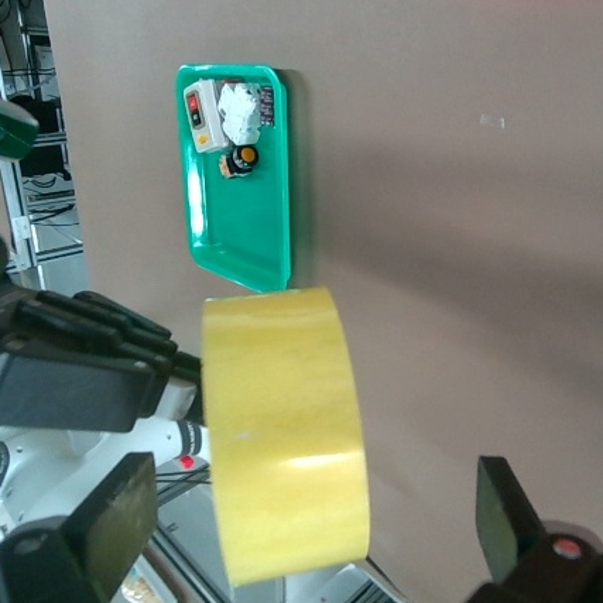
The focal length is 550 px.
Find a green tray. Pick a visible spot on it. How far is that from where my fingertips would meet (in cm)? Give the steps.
Where the fingertips would meet: at (322, 468), depth ≈ 16.4 cm
Green tray: at (236, 218), depth ≈ 89.6 cm
Forward = object depth − fingertip depth = 89.6 − 16.4 = 73.2 cm
Right of the fingertips ≈ -18.8 cm
Down from the fingertips ≈ -14.3 cm
Distance = √(forward² + right² + down²) = √(73.2² + (-18.8)² + (-14.3)²) = 76.9 cm
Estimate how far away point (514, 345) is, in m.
0.59
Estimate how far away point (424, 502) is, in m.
0.76
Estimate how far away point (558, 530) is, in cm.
61.2
